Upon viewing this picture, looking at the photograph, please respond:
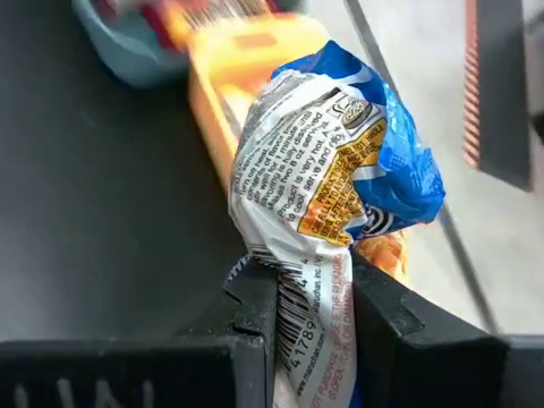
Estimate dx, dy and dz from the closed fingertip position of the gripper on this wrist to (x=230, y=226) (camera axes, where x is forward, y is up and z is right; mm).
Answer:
(246, -3, -52)

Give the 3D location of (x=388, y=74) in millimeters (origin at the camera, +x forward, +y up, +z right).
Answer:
(1694, 602, 539)

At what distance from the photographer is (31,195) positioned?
0.975 feet

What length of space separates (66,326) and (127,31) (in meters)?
0.259

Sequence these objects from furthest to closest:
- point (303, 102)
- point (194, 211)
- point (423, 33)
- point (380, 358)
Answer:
1. point (423, 33)
2. point (194, 211)
3. point (303, 102)
4. point (380, 358)

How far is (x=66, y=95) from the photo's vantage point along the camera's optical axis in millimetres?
327

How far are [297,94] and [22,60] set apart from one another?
33.3 cm

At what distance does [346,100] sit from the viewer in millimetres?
89

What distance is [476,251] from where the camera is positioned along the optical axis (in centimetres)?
163.5

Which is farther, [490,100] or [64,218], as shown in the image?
[490,100]

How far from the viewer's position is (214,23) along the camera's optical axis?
0.340 metres

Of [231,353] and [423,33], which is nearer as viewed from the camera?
[231,353]

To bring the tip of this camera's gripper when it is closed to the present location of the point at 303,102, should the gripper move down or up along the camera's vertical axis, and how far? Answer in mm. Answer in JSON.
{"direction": "up", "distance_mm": 42}

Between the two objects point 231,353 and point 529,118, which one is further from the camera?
point 529,118

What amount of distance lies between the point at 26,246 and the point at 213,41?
221 mm

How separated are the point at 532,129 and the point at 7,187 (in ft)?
8.042

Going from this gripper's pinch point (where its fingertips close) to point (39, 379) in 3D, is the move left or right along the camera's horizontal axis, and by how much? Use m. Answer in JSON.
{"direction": "left", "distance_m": 0.034}

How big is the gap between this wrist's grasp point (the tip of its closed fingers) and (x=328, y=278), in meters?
0.028

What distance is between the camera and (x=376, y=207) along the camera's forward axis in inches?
3.52

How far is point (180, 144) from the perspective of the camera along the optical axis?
0.357m

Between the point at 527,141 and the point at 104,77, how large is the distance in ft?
7.496

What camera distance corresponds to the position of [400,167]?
0.087 metres

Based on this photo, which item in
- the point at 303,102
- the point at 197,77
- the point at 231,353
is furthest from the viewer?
the point at 197,77

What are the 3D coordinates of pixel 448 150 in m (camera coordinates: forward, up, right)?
(1.723, 0.255, 0.833)

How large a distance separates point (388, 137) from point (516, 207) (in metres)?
2.106

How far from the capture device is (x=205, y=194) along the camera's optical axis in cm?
35.4

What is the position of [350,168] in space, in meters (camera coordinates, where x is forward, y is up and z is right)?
(0.085, 0.008, 0.018)
